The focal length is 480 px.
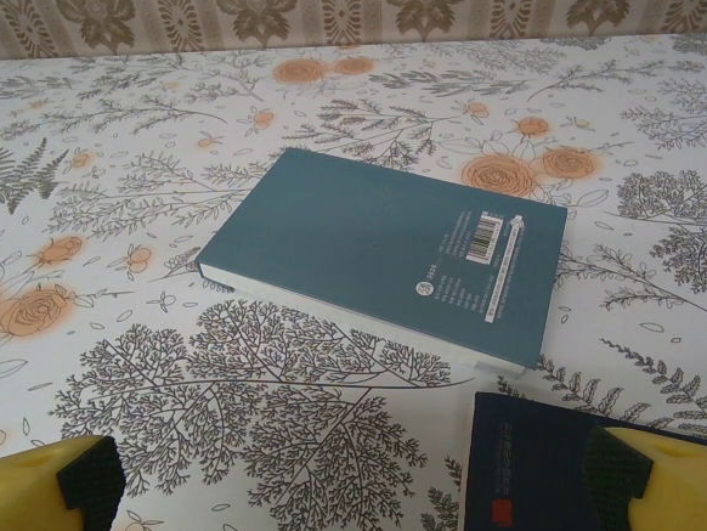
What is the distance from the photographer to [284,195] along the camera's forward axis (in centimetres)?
24.1

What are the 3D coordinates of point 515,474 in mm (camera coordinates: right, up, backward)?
(50, -64, -145)

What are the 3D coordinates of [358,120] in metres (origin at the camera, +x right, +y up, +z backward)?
(0.003, 0.093, -0.306)

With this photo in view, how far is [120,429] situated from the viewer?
0.17m

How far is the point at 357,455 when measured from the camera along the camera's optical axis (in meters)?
0.16

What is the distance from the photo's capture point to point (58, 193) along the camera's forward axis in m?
0.27

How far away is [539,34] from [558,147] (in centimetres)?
18.8

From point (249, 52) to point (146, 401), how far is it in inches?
11.81

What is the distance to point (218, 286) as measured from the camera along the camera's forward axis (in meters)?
0.22

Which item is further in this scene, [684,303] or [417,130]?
[417,130]

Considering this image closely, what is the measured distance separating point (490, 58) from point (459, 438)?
0.946 ft

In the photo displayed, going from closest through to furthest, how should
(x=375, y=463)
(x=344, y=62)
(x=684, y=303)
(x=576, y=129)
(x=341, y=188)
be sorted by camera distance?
(x=375, y=463) < (x=684, y=303) < (x=341, y=188) < (x=576, y=129) < (x=344, y=62)

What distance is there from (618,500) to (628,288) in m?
0.15

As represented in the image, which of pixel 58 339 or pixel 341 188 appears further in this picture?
pixel 341 188

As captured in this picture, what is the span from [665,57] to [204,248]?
344mm

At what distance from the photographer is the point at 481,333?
183 millimetres

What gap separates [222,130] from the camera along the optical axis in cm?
30.7

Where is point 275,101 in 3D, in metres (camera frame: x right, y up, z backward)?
(-0.054, 0.113, -0.329)

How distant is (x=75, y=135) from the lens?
314 millimetres

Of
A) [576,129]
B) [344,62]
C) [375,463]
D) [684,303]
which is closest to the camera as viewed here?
[375,463]

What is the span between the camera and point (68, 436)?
0.17 meters

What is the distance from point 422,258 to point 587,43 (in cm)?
26.5
